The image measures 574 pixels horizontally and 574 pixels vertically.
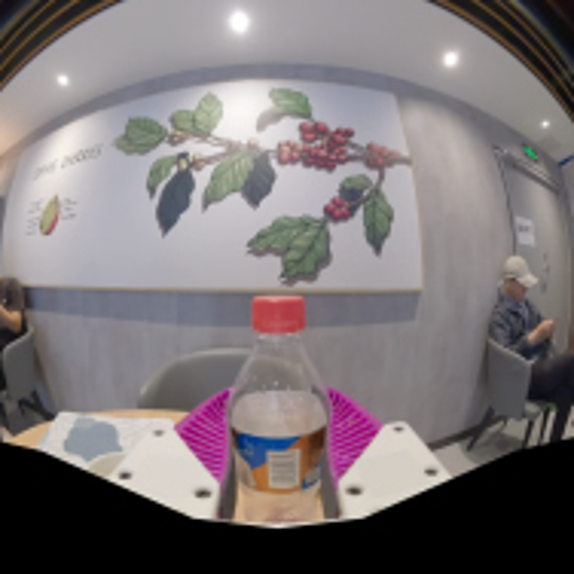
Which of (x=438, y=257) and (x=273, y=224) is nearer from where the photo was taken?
(x=273, y=224)

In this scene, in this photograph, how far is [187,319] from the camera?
123.9cm

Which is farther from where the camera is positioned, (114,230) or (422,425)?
(422,425)

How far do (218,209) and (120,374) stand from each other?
104.9cm

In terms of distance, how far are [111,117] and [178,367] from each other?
1600mm

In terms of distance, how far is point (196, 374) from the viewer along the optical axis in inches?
40.82

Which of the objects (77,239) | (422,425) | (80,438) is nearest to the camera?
(80,438)

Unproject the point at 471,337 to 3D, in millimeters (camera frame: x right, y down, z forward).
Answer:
(1126, 306, 1314)

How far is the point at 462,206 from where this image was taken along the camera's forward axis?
1.31 meters

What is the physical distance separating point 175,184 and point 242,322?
30.14 inches

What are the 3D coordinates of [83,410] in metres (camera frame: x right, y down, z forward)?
(-1.325, 0.821, 1.212)

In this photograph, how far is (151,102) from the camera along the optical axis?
1.18m

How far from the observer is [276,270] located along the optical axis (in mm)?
1210

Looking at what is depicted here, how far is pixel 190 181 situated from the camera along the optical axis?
1191mm

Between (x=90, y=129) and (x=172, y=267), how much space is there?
48.41 inches

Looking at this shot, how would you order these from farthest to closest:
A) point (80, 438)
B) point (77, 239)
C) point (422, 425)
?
point (422, 425)
point (77, 239)
point (80, 438)

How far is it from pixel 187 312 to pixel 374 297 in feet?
3.00

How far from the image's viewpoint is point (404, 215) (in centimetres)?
124.3

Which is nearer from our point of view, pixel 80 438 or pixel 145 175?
pixel 80 438

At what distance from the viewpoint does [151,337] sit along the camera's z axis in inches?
48.46

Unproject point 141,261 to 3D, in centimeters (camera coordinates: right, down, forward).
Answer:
(-71.5, -12.8, 118.1)

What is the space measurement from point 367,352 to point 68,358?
1784 millimetres

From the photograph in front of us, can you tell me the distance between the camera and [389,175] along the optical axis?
48.86 inches
